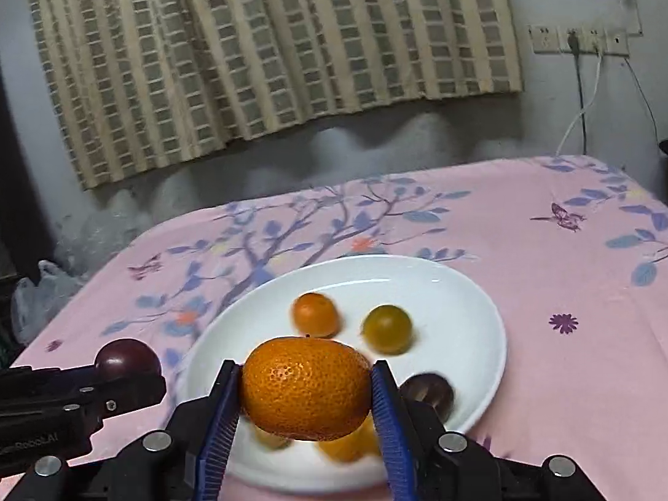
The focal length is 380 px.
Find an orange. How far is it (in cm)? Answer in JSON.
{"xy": [302, 387], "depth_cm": 10.4}
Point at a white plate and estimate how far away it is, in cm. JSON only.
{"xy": [459, 334], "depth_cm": 28.1}
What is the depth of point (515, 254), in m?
0.360
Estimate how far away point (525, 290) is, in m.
0.312
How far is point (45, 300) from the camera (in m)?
1.089
